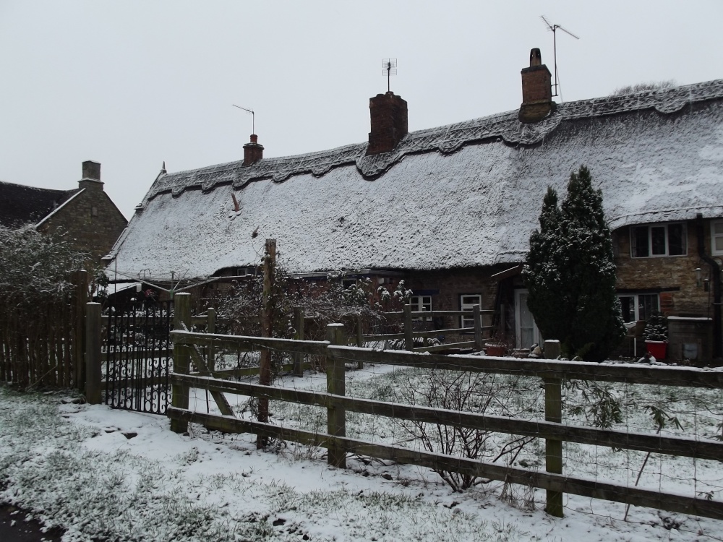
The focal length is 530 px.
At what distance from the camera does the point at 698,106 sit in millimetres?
16031

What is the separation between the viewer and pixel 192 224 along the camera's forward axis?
83.8 feet

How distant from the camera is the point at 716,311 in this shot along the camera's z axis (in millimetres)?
12617

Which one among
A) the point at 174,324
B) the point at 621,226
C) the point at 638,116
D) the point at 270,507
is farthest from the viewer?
the point at 638,116

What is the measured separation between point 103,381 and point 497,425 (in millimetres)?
6228

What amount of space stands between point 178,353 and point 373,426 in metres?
2.50

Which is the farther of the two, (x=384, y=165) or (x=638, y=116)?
(x=384, y=165)

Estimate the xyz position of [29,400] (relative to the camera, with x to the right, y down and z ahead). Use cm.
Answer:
(-476, 186, 765)

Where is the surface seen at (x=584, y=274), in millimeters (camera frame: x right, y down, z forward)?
(4817, 86, 11523)

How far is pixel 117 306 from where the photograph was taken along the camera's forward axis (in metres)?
7.71

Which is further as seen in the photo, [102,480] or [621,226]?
[621,226]

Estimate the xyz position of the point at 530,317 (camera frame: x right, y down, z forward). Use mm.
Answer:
(4775, 1319, 15094)

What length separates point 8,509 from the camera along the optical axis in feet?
14.8

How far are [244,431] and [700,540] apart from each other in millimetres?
4085

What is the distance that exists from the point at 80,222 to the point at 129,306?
2725cm

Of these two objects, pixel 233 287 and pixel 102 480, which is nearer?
pixel 102 480

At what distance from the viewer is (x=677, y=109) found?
53.2 feet

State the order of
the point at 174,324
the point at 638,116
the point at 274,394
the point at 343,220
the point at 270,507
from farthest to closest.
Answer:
1. the point at 343,220
2. the point at 638,116
3. the point at 174,324
4. the point at 274,394
5. the point at 270,507

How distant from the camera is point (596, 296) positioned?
37.2 feet

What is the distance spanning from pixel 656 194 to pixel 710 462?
35.2 ft

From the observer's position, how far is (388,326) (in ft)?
43.5

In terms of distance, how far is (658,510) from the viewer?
4082mm

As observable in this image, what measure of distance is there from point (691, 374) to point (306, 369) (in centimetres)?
842
